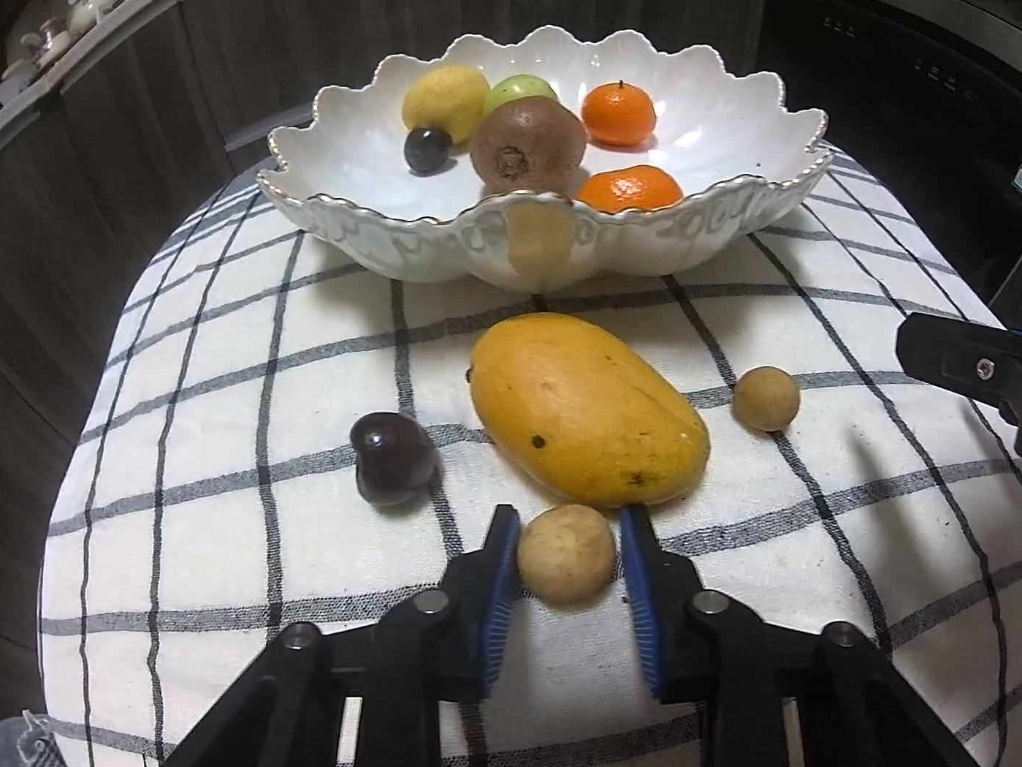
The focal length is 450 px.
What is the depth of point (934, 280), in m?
0.202
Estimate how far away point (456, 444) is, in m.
0.142
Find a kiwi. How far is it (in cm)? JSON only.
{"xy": [528, 146], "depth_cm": 17.7}
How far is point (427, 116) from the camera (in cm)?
21.8
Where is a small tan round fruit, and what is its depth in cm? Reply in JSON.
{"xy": [568, 545], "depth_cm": 10.4}
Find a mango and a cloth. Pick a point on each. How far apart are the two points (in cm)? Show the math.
Mango: at (597, 426), depth ≈ 11.2 cm
Cloth: at (211, 519), depth ≈ 12.2 cm
Offset in the image plane ≈ 14.4 cm
Depth offset = 12.2 - 11.2 = 1.0 cm
Straight-line distance = √(offset in the image plane² + depth offset²) = √(14.4² + 1.0²) = 14.4 cm
